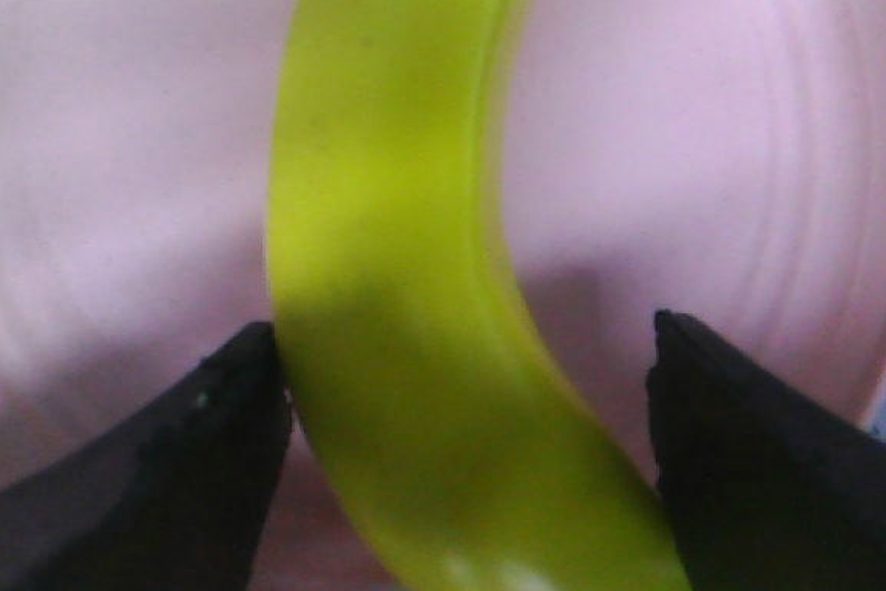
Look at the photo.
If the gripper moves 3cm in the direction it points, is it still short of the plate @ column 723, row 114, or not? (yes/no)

Yes

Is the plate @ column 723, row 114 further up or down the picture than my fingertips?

Up

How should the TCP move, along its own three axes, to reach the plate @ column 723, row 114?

2.2in to the right, 1.2in up, 2.3in forward

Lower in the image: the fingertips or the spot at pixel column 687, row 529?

The spot at pixel column 687, row 529

